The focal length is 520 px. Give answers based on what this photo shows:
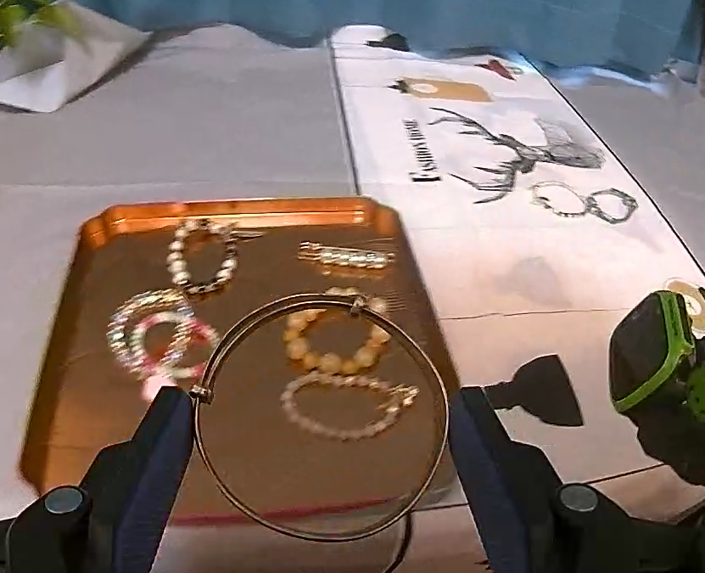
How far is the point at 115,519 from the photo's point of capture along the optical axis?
0.068m

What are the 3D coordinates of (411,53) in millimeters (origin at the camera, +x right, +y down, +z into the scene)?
(90, -344, 718)

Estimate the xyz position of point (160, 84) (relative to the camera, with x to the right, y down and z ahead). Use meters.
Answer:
(-0.239, -0.253, 0.590)

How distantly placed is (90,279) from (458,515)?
0.296 meters

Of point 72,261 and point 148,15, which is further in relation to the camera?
point 148,15

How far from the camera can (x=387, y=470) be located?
0.272m

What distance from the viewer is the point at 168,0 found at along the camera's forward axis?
62.1 cm

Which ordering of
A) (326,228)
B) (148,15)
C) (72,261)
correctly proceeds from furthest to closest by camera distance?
(148,15) → (326,228) → (72,261)

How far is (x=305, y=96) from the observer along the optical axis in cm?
58.1

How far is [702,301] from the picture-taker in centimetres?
38.4

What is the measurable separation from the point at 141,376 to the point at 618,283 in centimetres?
36.6

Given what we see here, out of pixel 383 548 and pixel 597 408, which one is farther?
pixel 597 408

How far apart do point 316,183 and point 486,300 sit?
18.5 centimetres

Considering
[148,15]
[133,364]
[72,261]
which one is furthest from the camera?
[148,15]

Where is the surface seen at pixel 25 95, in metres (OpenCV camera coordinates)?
(-0.402, -0.232, 0.521)

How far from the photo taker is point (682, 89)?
0.757 m

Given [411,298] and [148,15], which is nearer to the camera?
[411,298]

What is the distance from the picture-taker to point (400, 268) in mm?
384

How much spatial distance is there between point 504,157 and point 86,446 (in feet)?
1.507

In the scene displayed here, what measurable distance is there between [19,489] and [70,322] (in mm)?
123

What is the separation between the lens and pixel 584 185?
0.493m

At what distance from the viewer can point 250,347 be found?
12.73 inches

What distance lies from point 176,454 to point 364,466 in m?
0.192
